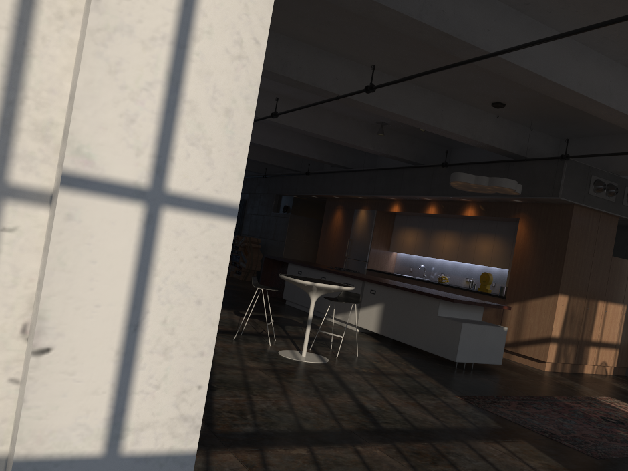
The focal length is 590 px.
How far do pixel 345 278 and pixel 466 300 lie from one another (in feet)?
9.87

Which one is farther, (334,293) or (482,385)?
(334,293)

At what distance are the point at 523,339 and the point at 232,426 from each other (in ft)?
22.3

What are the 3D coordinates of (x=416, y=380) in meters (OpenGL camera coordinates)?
(1.21, -1.71, -6.85)

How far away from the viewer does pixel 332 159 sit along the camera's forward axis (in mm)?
14825

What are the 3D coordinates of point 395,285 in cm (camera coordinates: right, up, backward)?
(129, -79, -929)

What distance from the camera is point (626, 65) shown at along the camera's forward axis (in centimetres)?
655

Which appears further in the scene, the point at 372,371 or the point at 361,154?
the point at 361,154

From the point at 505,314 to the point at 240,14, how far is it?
947 centimetres

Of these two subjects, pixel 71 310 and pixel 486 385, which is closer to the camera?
pixel 71 310

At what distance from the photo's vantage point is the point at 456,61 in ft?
24.5

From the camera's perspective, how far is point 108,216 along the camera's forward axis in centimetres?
135

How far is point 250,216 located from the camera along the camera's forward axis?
19.6 metres

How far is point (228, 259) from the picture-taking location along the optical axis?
1490 millimetres

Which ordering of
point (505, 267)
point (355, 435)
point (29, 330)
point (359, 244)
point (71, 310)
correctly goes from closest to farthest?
point (71, 310) → point (29, 330) → point (355, 435) → point (505, 267) → point (359, 244)

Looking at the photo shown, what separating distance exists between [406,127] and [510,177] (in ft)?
8.50

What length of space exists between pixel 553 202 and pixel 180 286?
355 inches

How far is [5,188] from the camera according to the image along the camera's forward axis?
1377mm

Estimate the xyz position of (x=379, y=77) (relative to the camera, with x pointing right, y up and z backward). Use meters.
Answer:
(0.94, 2.25, -8.48)

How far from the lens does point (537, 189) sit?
366 inches

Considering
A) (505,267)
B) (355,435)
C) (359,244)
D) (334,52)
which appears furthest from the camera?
(359,244)

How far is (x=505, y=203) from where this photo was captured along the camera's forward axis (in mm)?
10503

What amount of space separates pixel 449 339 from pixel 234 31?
7297mm
